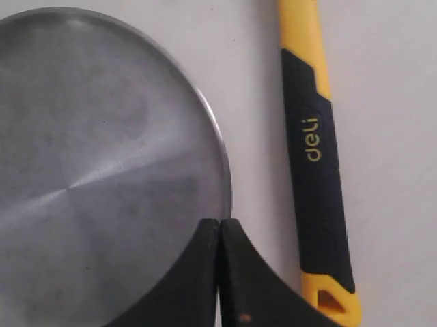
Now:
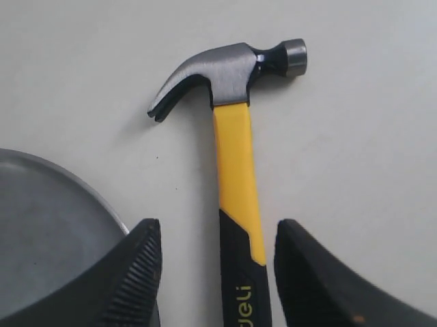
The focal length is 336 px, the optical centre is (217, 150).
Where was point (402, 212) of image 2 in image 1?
out of view
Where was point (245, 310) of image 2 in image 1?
[312, 141]
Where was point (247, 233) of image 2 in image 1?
[311, 67]
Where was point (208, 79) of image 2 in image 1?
out of view
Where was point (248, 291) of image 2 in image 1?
[315, 123]
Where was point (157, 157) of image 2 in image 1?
[213, 9]
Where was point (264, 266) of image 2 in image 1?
[329, 102]
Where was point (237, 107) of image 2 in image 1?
out of view
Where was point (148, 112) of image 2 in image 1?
out of view
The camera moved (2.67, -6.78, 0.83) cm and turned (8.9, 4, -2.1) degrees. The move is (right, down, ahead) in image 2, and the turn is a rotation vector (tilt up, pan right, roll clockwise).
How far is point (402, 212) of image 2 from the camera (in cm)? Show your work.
In image 1: out of view, so can't triangulate
Estimated depth ≈ 22.0 cm
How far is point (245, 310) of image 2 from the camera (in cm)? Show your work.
In image 1: (312, 141)
Lens distortion: small
With the camera's turn undone = (312, 141) rotated by (-8.9, -4, 2.1) degrees = (287, 196)
Shift in y = 196 - 310 = -114 px
Pixels from centre = 196 - 150 = 46 px
Depth = (focal length * move down - pixels from centre * move ahead) / shift = (336 * (-6.78) - 46 * 0.83) / (-114) = (-2278.08 - 38.18) / (-114) = -2316.26 / (-114) = 20.3 cm
